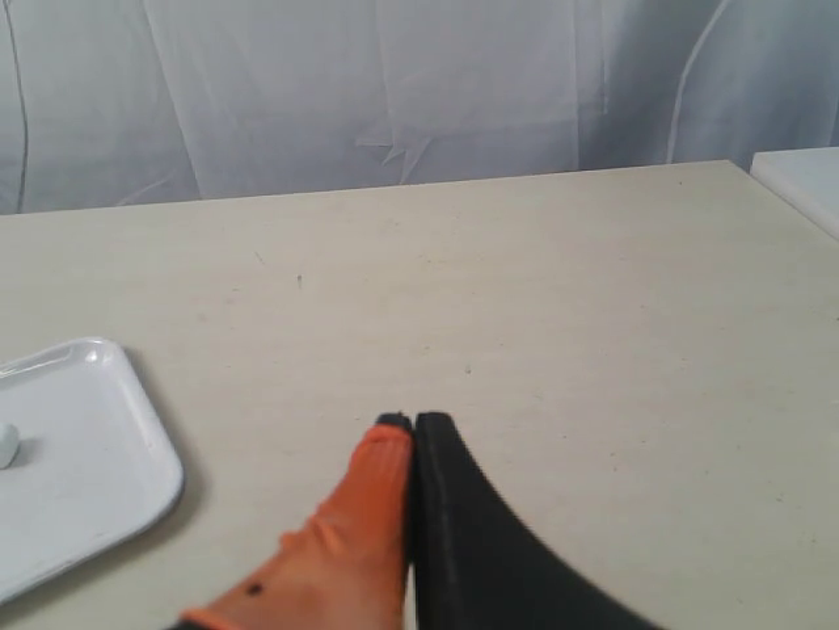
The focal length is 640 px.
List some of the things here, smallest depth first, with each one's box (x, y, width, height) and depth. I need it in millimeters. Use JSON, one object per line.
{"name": "white tray", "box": [0, 339, 184, 265], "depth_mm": 369}
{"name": "white plastic sheet", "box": [0, 0, 839, 213], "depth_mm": 771}

